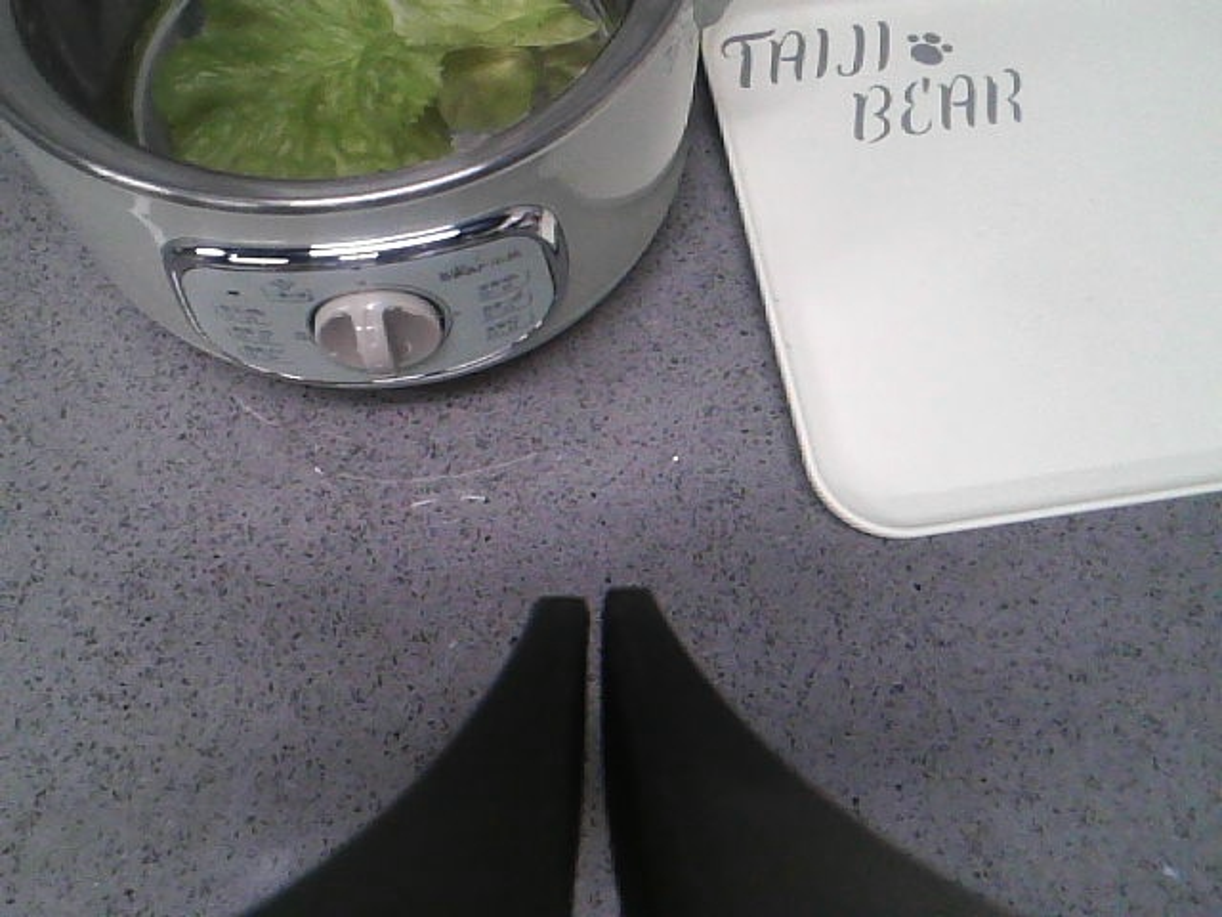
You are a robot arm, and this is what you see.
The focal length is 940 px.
Depth comparison of the bright green crinkly lettuce leaf located at (302,86) and the round knob: the farther is the bright green crinkly lettuce leaf.
The round knob is approximately 0.026 meters in width.
The actual length of the round knob is close to 0.038 meters.
